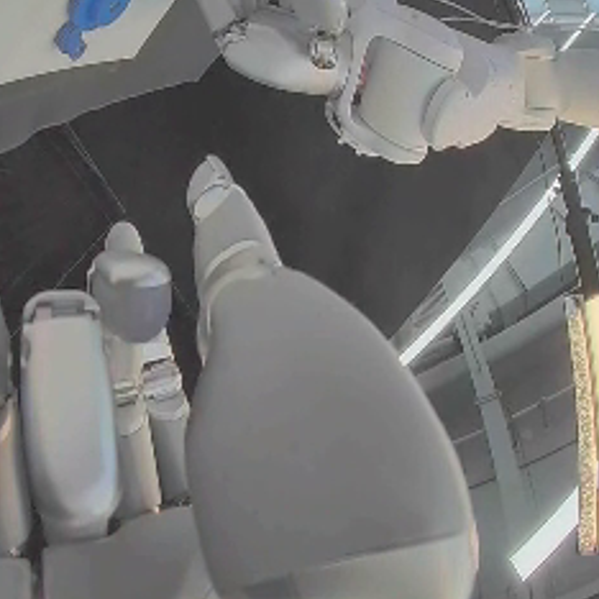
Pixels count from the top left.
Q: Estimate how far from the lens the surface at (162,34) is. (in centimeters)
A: 38.3
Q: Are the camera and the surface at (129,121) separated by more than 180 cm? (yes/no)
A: no
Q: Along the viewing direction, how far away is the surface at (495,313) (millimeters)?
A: 3343
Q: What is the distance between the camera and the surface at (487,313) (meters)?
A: 3.377
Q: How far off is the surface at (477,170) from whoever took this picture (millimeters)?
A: 1363
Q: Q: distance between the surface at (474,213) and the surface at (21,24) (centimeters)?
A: 160.8
